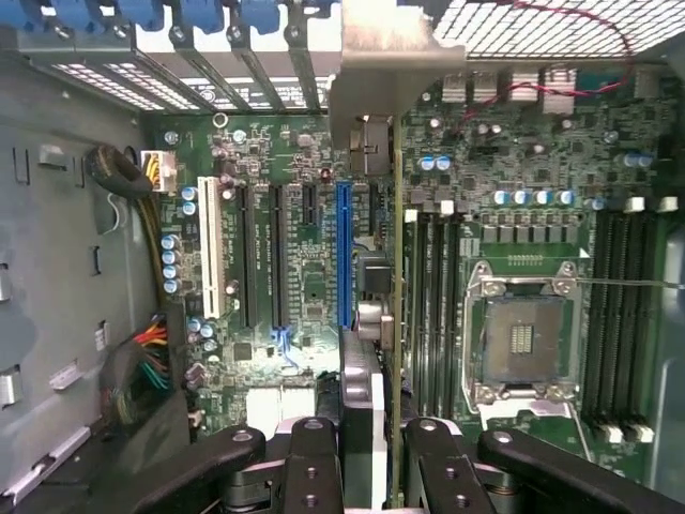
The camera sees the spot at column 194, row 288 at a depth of 268 millimeters.
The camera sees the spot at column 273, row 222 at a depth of 259 millimeters.
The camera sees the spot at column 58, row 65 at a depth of 161 millimeters.
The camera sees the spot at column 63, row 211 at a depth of 184 millimeters.
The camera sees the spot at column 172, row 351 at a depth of 254 millimeters.
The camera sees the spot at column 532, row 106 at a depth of 238 millimeters.
